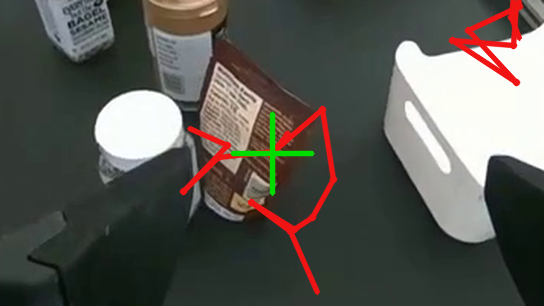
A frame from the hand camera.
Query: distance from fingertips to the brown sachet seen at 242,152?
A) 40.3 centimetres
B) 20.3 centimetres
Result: B
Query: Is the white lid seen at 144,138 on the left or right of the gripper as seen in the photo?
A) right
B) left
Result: B
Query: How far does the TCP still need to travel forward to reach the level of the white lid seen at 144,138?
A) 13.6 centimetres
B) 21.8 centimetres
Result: A
